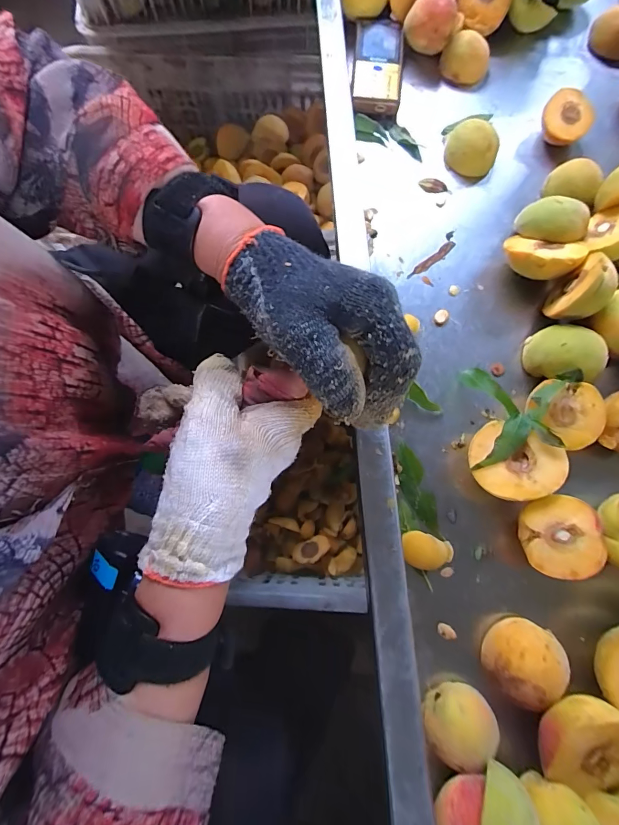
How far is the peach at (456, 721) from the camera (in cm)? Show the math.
Endpoints: (461, 681), (461, 773)
Actual span ≈ 6.4 cm
Span in the image = 773 - 681 = 92 px
Focal length ≈ 380 px
Depth = focal length × actual span / span in the image = 380 × 6.4 / 92 = 26.4 cm
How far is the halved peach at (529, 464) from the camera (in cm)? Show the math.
Endpoints: (467, 459), (568, 459)
Actual span ≈ 8.4 cm
Span in the image = 568 - 467 = 101 px
Depth = focal length × actual span / span in the image = 380 × 8.4 / 101 = 31.6 cm
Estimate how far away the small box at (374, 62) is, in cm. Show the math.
Endpoints: (380, 20), (374, 115)
Actual span ≈ 11.1 cm
Span in the image = √((380 - 374)² + (115 - 20)²) = 95 px
Depth = focal length × actual span / span in the image = 380 × 11.1 / 95 = 44.4 cm
